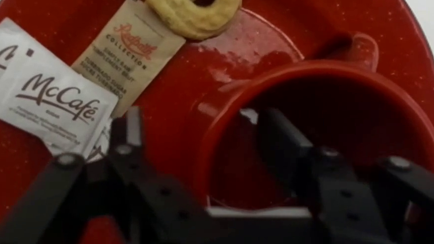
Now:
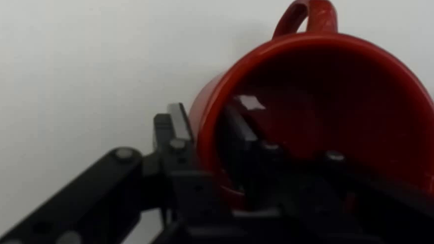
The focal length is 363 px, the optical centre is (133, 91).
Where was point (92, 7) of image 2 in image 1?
out of view
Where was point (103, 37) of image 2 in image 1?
out of view
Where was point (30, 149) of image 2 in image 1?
out of view
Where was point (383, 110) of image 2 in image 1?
moved
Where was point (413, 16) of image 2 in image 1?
out of view
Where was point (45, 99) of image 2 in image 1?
out of view
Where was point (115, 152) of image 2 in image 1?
on the gripper
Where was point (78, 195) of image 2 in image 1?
on the gripper
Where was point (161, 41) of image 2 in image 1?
out of view
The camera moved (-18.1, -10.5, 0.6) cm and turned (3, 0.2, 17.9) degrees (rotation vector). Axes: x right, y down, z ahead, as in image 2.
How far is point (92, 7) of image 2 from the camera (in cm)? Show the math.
Same point in image 1: out of view, so can't triangulate
Depth by eye ~ 22.8 cm
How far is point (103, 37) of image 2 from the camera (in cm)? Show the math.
Same point in image 1: out of view, so can't triangulate
Depth by eye ~ 22.7 cm
